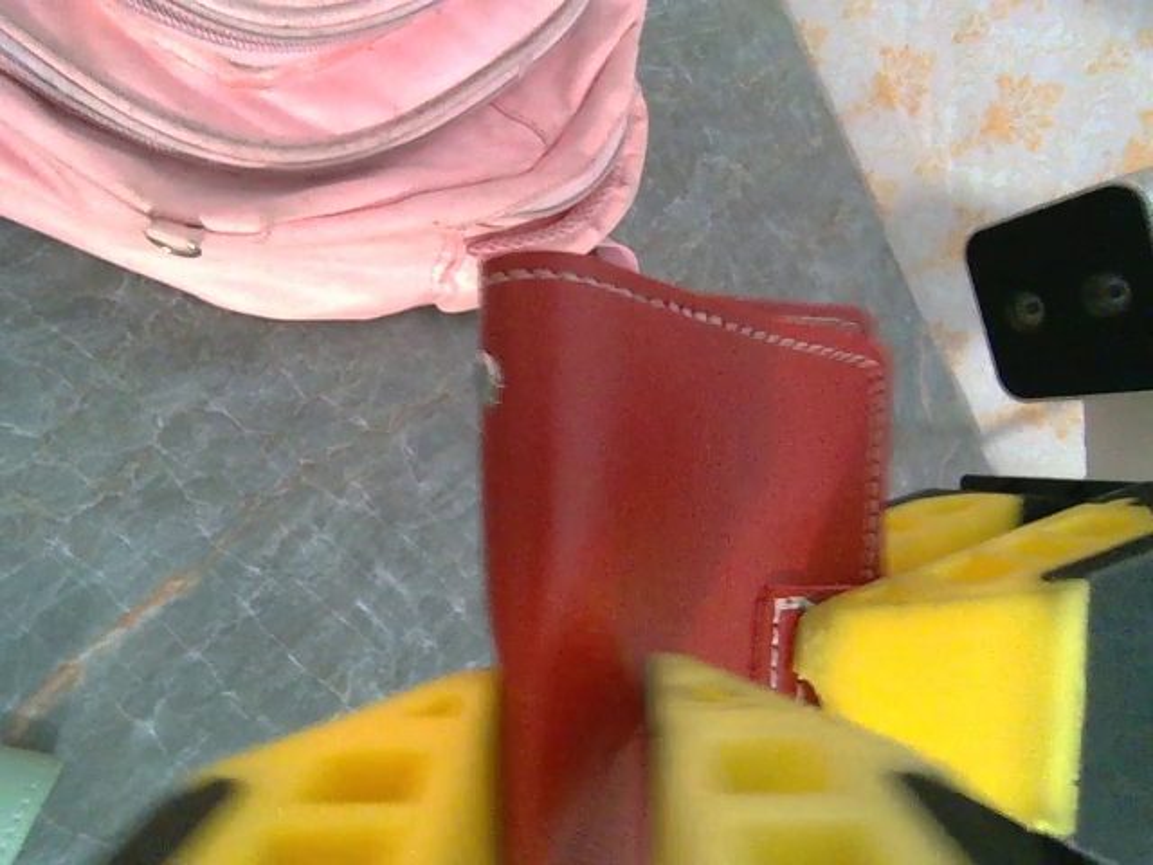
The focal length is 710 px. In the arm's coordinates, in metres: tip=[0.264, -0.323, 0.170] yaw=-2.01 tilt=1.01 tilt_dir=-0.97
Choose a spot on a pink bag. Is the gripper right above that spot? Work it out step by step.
Pink bag: pixel (274, 157)
Spot straight below the gripper: (576, 696)
Gap right in the picture ≈ -0.031 m
Gap up in the picture ≈ 0.140 m
Picture right, in the arm's axes = (cos(yaw), sin(yaw)) = (cos(-2.01), sin(-2.01)) = (-0.425, -0.905)
Picture up, in the arm's axes = (-sin(yaw), cos(yaw)) = (0.905, -0.425)
Move = gap right · picture right + gap up · picture up = -0.031 · (-0.425, -0.905) + 0.140 · (0.905, -0.425) = (0.140, -0.031) m
New position = tip + move = (0.264, -0.323) + (0.140, -0.031) = (0.404, -0.354) m
Length of the move = √(0.140² + (-0.031)²) = 0.143 m
Lined up (within 0.02 m)? 0.143 ≥ 0.02, so no
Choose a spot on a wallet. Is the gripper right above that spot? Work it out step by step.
Wallet: pixel (687, 442)
Spot straight below the gripper: (576, 696)
Gap right in the picture ≈ 0.008 m
Gap up in the picture ≈ 0.032 m
Picture right, in the arm's axes = (cos(yaw), sin(yaw)) = (cos(-2.01), sin(-2.01)) = (-0.425, -0.905)
Picture up, in the arm's axes = (-sin(yaw), cos(yaw)) = (0.905, -0.425)
Move = gap right · picture right + gap up · picture up = 0.008 · (-0.425, -0.905) + 0.032 · (0.905, -0.425) = (0.026, -0.021) m
New position = tip + move = (0.264, -0.323) + (0.026, -0.021) = (0.290, -0.344) m
Length of the move = √(0.026² + (-0.021)²) = 0.033 m
Lined up (within 0.02 m)? 0.033 ≥ 0.02, so no
